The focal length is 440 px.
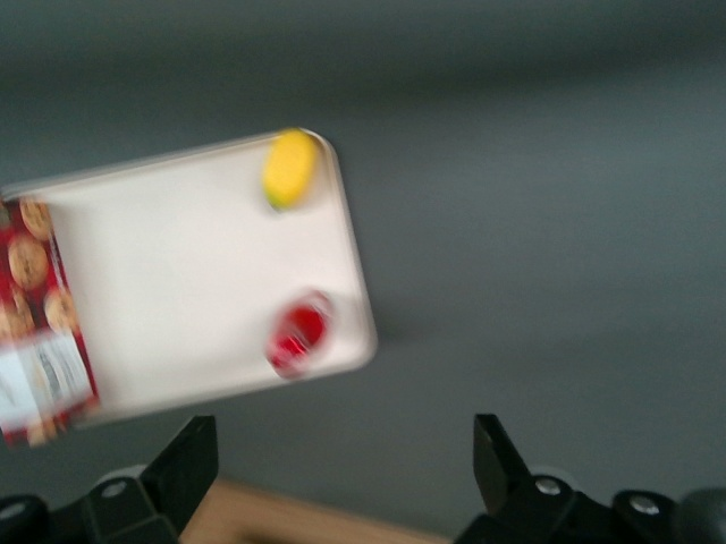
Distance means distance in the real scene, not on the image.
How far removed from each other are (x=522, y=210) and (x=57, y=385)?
20.23 inches

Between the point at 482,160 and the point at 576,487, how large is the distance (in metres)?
0.403

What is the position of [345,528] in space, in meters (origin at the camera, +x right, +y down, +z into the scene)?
(-0.026, 0.288, 0.488)

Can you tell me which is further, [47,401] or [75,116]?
[75,116]

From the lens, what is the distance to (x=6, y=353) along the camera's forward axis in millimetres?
392

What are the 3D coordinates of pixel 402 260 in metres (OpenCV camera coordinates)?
(0.038, -0.014, 0.484)

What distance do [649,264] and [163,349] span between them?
560 mm

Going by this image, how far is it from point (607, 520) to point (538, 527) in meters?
0.020

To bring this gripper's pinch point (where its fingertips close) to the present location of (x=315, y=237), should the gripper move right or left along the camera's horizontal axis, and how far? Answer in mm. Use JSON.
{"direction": "left", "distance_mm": 47}

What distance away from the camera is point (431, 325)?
0.493 m

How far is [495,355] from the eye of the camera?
500 millimetres

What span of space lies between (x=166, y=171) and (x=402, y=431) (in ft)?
1.286

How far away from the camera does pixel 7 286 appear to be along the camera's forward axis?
402 mm

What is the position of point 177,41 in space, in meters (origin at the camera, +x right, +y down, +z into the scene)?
(-0.205, -0.249, 0.466)

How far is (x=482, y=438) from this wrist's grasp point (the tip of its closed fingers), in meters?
0.054

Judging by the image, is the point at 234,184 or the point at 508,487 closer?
the point at 508,487

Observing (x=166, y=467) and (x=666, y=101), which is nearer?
(x=166, y=467)

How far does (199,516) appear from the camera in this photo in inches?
17.90

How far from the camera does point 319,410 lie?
501mm

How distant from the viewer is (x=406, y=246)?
0.483 m

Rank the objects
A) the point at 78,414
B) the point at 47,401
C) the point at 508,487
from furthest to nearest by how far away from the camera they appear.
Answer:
the point at 78,414 > the point at 47,401 > the point at 508,487

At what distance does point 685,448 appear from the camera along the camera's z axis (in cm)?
52.9

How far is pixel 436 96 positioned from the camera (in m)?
0.471

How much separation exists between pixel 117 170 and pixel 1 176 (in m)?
0.125

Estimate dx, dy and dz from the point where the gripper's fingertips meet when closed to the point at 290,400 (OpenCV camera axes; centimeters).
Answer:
(-7.8, 9.3, 34.4)

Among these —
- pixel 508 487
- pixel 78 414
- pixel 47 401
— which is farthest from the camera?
pixel 78 414

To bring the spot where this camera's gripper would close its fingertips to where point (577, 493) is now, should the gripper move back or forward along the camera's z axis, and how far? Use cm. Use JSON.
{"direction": "back", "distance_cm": 5.7}
